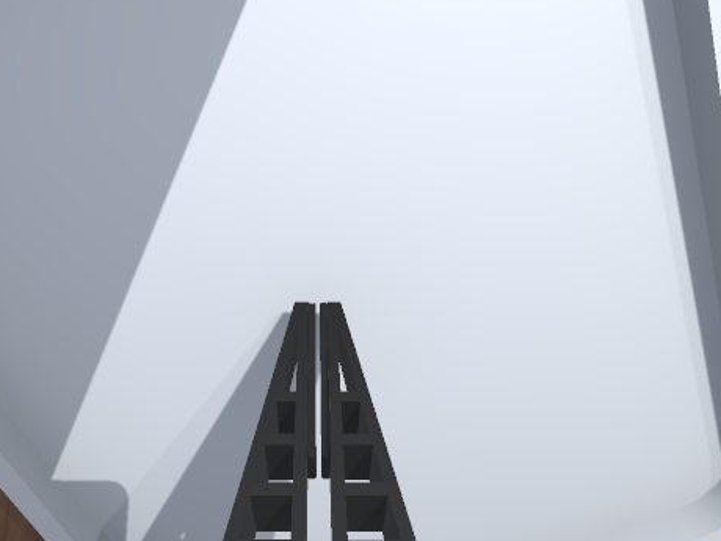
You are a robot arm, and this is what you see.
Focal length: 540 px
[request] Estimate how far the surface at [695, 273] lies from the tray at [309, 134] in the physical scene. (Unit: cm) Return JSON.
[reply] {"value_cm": 10.9}
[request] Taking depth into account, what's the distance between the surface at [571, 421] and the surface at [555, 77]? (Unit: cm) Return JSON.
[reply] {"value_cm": 9.9}
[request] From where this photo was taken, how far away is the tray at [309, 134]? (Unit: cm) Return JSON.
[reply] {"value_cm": 12.0}
